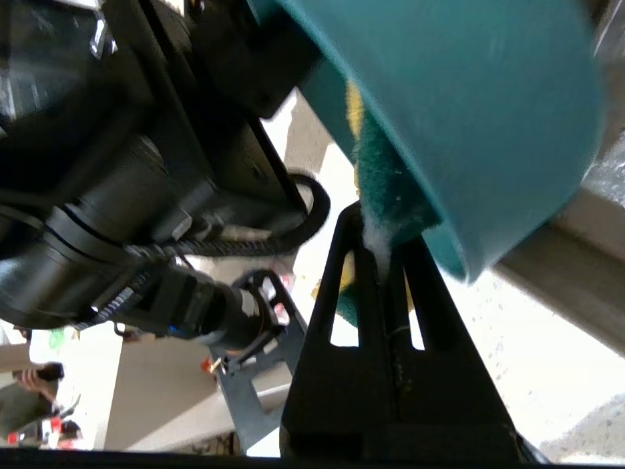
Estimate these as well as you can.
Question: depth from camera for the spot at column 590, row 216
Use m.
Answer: It's about 0.458 m away.

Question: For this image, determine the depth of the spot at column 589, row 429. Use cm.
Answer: 28.2 cm or so.

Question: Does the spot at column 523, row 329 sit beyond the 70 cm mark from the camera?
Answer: no

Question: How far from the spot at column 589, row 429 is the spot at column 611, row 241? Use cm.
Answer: Around 23.9 cm.

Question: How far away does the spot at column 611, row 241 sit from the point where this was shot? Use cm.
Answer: Roughly 43.9 cm.

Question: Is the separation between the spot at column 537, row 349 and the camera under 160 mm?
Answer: no

